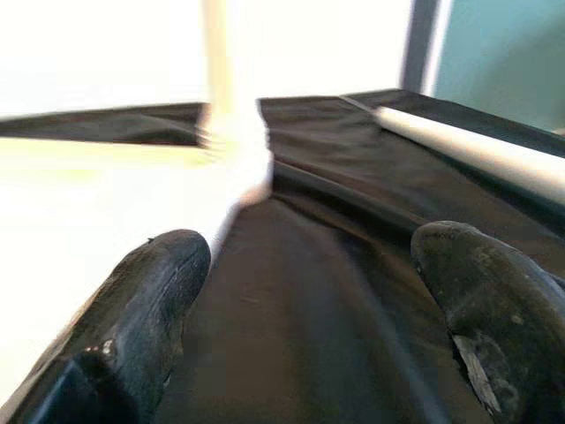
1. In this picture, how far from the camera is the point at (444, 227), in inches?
around 3.5 in
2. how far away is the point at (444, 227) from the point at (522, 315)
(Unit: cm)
around 3.1 cm
